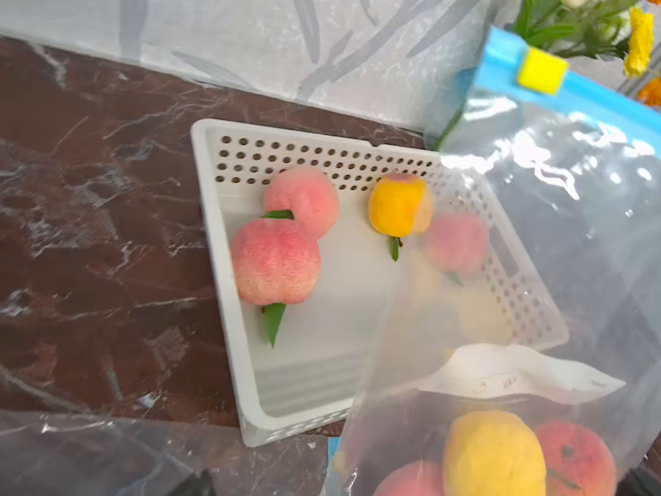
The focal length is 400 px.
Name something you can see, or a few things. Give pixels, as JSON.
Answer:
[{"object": "yellow slider", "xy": [542, 69]}]

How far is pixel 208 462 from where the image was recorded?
0.310 m

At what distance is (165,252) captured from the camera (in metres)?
0.395

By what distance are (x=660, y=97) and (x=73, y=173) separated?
69.6cm

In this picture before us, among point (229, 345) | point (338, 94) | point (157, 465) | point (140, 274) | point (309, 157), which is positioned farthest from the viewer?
point (338, 94)

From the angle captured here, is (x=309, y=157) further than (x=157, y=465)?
Yes

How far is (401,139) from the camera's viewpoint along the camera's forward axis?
0.636 meters

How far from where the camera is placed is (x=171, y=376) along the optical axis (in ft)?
1.106

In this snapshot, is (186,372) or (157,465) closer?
(157,465)

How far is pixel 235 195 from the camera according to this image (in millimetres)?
449

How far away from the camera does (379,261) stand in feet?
1.534

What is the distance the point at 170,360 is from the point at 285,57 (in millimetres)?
400

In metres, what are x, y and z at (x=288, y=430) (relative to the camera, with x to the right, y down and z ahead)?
(-0.025, 0.114, 0.277)

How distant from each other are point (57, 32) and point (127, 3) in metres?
0.078

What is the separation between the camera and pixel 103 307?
353 mm

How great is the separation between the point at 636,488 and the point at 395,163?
1.421 feet

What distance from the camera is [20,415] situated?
0.300 m

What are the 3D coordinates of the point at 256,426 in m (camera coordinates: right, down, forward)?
(-0.041, 0.100, 0.252)
